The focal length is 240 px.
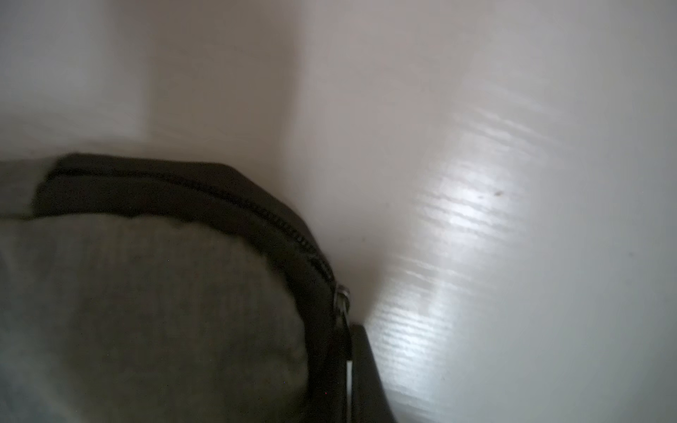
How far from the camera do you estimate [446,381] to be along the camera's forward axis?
0.12m

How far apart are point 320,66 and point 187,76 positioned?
5.0 centimetres

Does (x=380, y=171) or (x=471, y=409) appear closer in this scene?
(x=380, y=171)

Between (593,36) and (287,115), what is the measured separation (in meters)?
0.11

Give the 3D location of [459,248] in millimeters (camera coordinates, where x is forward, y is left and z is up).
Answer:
(99, -51, -15)

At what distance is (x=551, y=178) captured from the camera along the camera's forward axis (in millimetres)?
89

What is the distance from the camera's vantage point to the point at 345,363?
75 mm

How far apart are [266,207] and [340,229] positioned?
0.104 feet

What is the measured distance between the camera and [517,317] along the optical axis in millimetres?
104

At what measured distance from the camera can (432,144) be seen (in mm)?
90

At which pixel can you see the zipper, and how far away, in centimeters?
(259, 211), 9.4 centimeters

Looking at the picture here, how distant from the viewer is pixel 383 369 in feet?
0.38

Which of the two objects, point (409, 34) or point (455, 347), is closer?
point (409, 34)

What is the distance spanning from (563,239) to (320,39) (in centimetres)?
11.8

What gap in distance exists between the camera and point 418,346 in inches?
4.42

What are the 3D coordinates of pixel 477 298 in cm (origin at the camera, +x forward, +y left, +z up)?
(10.4, -6.1, -3.6)

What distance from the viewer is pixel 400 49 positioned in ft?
0.27
